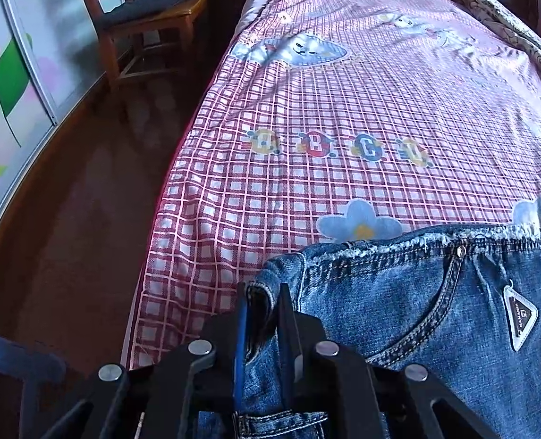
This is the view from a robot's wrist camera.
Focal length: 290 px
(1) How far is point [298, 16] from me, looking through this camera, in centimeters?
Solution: 50.0 cm
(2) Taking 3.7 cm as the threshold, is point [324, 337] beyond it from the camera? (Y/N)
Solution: Y
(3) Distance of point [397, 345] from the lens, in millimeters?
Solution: 134 mm
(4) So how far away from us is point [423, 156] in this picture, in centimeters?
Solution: 23.9 cm
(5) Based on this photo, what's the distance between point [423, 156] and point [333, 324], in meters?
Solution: 0.184 m
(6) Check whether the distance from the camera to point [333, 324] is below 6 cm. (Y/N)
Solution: N
